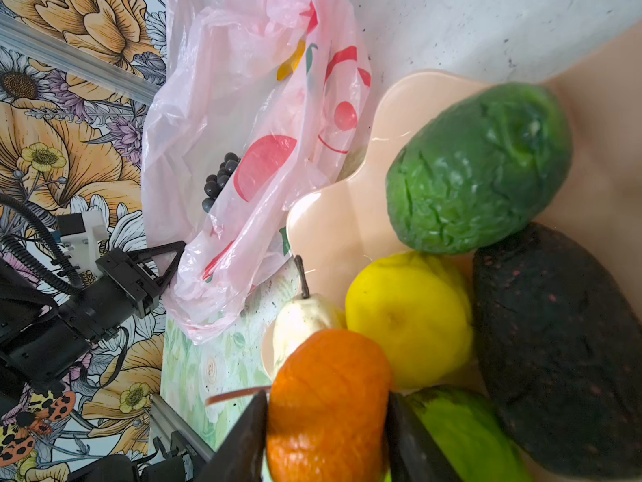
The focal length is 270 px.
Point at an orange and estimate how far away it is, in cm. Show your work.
Location: (305, 459)
Opposite edges: (269, 402), (386, 411)
Span in pixels = sqrt((386 - 269)^2 + (411 - 402)^2) = 117 px
Actual span: about 3.5 cm
Depth = focal length * actual span / span in pixels = 270 * 3.5 / 117 = 8.1 cm
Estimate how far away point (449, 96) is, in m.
0.123
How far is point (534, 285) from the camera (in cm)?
9.7
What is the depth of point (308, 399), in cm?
7.8
